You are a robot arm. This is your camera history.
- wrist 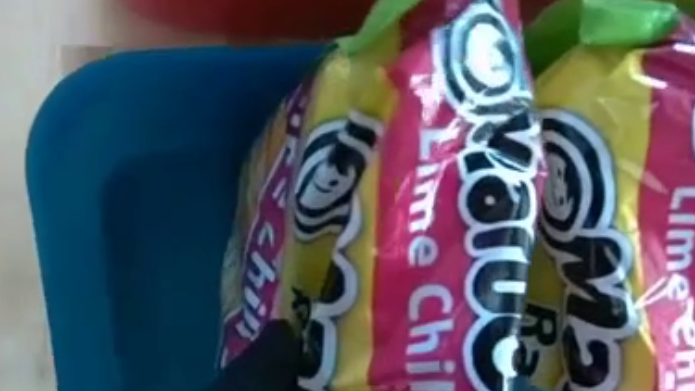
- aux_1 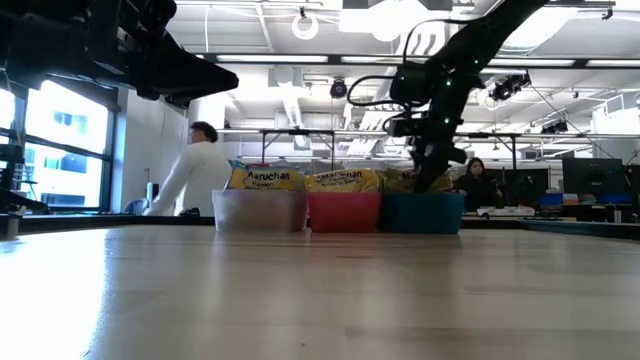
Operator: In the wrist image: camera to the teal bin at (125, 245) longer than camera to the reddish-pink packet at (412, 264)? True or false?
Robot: True.
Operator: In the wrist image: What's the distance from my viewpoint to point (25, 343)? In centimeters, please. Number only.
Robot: 15.1
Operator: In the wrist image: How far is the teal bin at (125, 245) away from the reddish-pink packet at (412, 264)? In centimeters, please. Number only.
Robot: 10.7
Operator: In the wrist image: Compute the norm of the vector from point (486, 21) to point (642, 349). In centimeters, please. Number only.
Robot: 5.5
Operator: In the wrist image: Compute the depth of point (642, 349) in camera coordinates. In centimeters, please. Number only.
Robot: 9.3
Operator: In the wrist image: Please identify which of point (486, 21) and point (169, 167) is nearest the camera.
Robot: point (486, 21)
